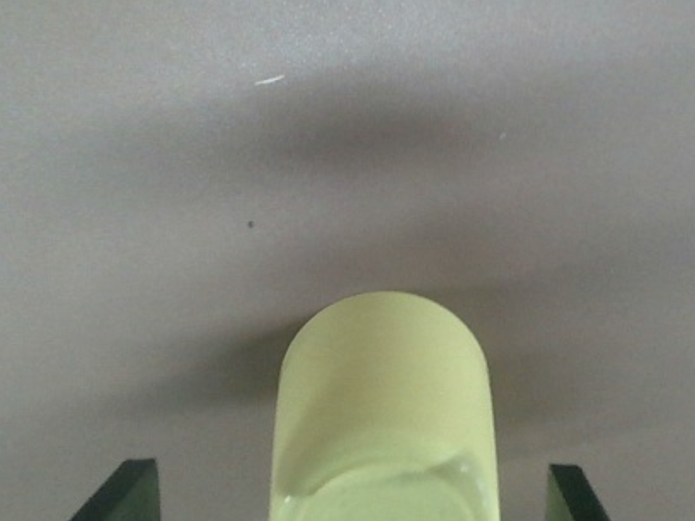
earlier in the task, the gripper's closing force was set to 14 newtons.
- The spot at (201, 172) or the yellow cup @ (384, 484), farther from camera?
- the spot at (201, 172)
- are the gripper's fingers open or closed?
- they're open, with a wide gap between the two dark tips.
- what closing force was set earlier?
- 14 newtons
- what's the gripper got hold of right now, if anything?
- nothing that i can see
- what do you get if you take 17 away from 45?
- 45 minus 17 is 28.
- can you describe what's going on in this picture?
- the camera is looking at a plain greyish-brown surface with soft shadows and a few tiny specks on it. a smooth, pale yellow rounded object, maybe a cup, pokes up from the bottom edge. a dark gripper tip shows at the bottom on either side of it.
